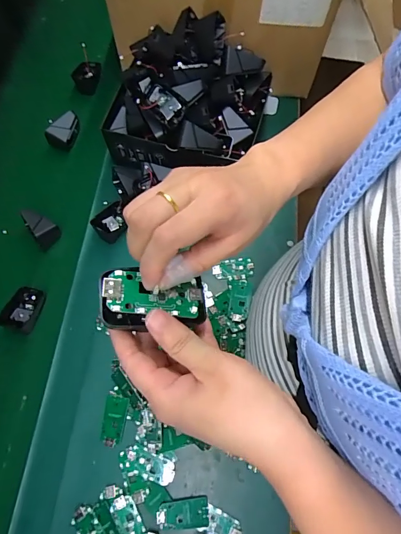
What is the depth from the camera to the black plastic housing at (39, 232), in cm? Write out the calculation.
Edges: (23, 210), (49, 249)
Physical span across the line of sight ≈ 7.6 cm
Span in pixels = sqrt((49 - 23)^2 + (249 - 210)^2) = 47 px
Focal length ≈ 360 px
Distance = focal length * physical span / span in pixels = 360 * 7.6 / 47 = 58.2 cm
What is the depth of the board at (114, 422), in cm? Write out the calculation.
Edges: (116, 391), (107, 446)
Physical span across the line of sight ≈ 7.5 cm
Span in pixels = sqrt((116 - 107)^2 + (446 - 391)^2) = 56 px
Distance = focal length * physical span / span in pixels = 360 * 7.5 / 56 = 48.2 cm
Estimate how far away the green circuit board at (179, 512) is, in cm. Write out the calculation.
Edges: (155, 517), (208, 511)
Physical span across the line of sight ≈ 6.6 cm
Span in pixels = sqrt((208 - 155)^2 + (517 - 511)^2) = 53 px
Distance = focal length * physical span / span in pixels = 360 * 6.6 / 53 = 44.8 cm
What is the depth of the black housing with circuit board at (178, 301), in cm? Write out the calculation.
Edges: (99, 301), (204, 296)
Physical span across the line of sight ≈ 7.0 cm
Span in pixels = sqrt((204 - 99)^2 + (301 - 296)^2) = 105 px
Distance = focal length * physical span / span in pixels = 360 * 7.0 / 105 = 24.0 cm
